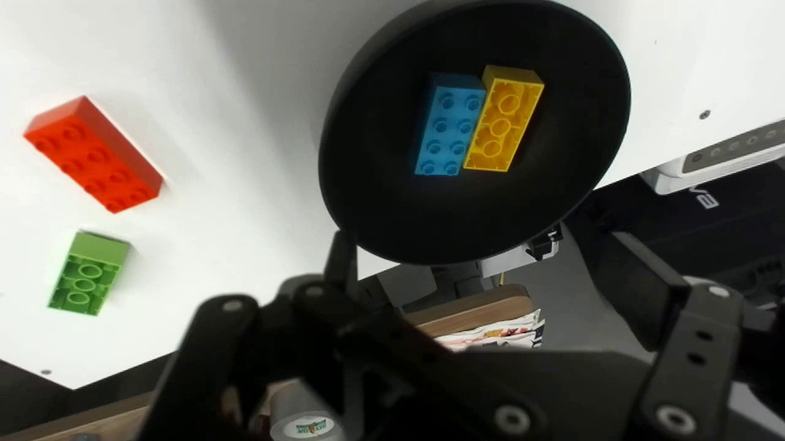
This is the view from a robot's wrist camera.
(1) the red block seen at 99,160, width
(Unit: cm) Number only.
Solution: 3.7
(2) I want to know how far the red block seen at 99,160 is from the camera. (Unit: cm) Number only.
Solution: 25.1
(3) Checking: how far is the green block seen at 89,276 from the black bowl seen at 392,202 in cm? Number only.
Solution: 21.2
